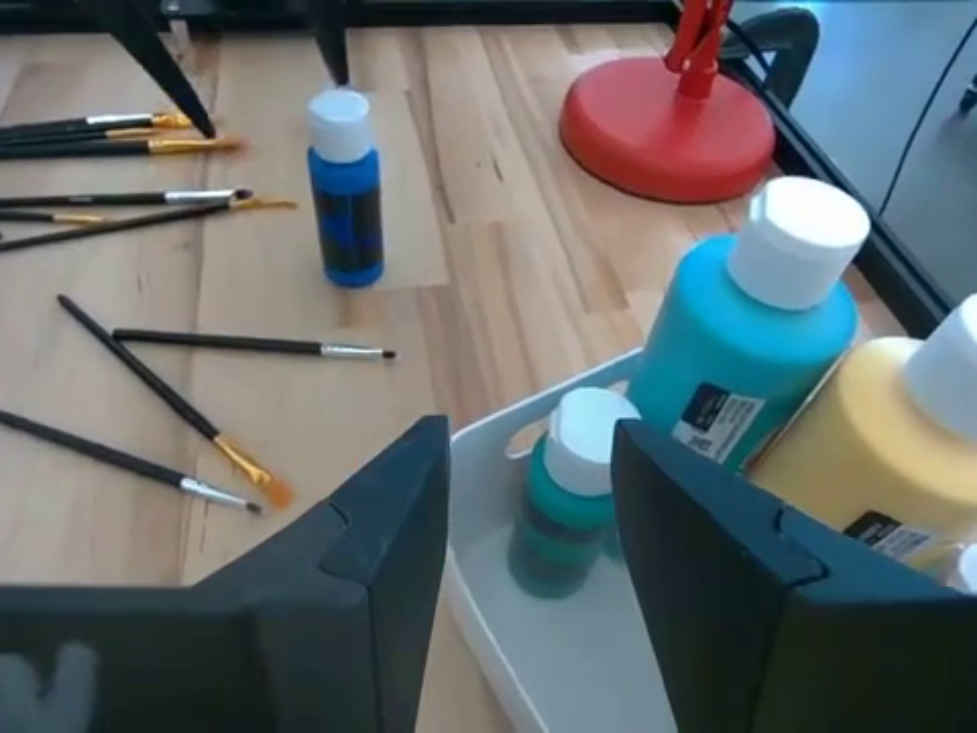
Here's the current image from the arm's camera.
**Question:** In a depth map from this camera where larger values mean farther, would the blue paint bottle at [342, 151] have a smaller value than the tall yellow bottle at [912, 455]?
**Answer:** No

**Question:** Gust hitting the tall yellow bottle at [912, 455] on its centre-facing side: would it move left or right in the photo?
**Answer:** Right

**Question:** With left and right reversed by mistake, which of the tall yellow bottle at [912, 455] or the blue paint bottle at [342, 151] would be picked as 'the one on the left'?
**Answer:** The tall yellow bottle

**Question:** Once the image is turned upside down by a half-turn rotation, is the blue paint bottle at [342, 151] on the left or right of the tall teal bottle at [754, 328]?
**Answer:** Right

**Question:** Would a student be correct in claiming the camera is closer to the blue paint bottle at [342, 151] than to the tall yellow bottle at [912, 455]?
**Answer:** No

